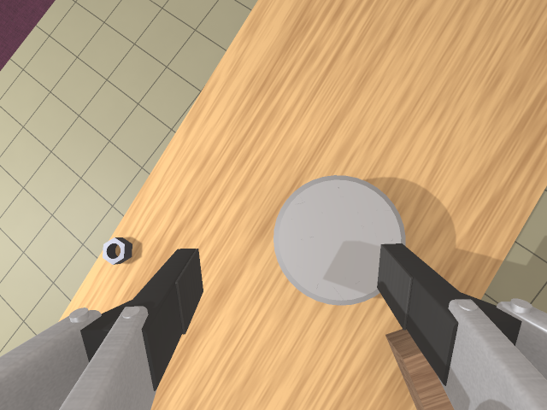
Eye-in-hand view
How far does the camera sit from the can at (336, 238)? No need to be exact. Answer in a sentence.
The distance between the lens and the can at (336, 238) is 18 cm.
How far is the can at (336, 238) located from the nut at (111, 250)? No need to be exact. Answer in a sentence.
The segment joining the can at (336, 238) and the nut at (111, 250) has a length of 19 cm.
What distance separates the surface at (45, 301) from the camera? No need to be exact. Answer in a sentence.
The depth of the surface at (45, 301) is 24 cm.
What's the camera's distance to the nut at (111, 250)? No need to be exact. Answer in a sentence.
The estimated depth of the nut at (111, 250) from the camera is 23 cm.
